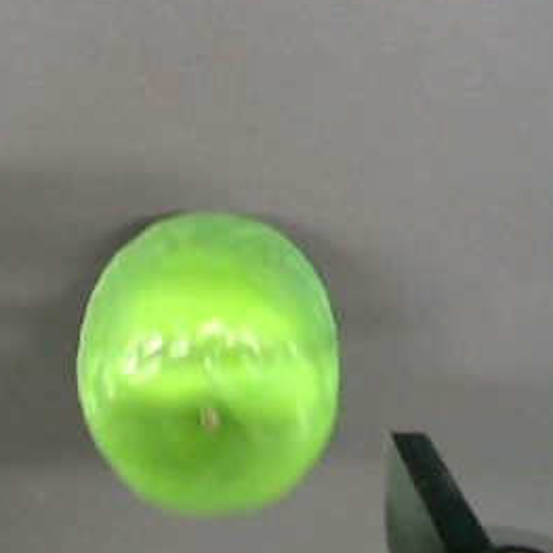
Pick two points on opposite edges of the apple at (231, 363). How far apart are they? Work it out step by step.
Physical size ≈ 6.2 cm
Edges: (76, 363), (339, 363)
Apparent size = 339 − 76 = 263 px
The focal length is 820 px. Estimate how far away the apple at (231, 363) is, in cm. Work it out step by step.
Depth = focal length × physical size / apparent size = 820 × 6.2 / 263 = 19.3 cm
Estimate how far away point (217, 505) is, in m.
0.19
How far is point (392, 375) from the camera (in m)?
0.27
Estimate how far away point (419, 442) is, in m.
0.14
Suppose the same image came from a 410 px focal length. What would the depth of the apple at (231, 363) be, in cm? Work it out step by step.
Depth = focal length × physical size / apparent size = 410 × 6.2 / 263 = 9.7 cm
